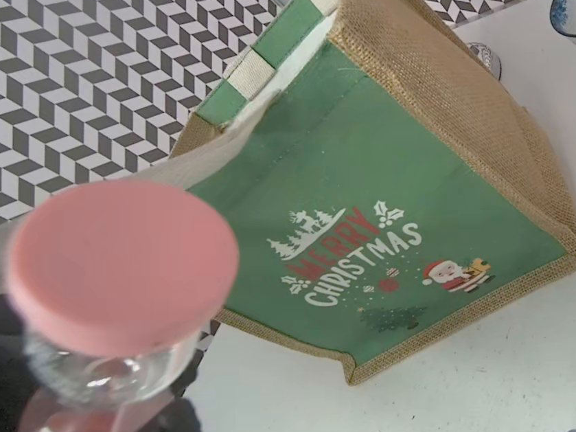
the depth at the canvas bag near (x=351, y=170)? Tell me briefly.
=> 27 centimeters, roughly.
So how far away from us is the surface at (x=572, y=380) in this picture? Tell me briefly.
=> Estimated at 28 centimeters.
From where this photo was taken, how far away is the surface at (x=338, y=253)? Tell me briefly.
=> It's about 32 centimeters away.
